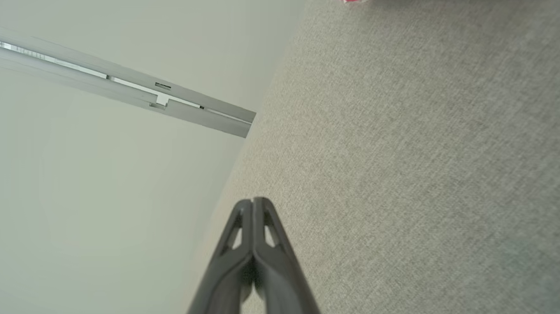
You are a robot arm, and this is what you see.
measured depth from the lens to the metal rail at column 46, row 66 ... 21.9 inches
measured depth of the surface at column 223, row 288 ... 2.6 inches
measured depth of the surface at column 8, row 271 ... 29.2 inches
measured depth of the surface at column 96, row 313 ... 36.7 inches
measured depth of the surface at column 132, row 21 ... 23.9 inches
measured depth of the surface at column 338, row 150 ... 9.2 inches
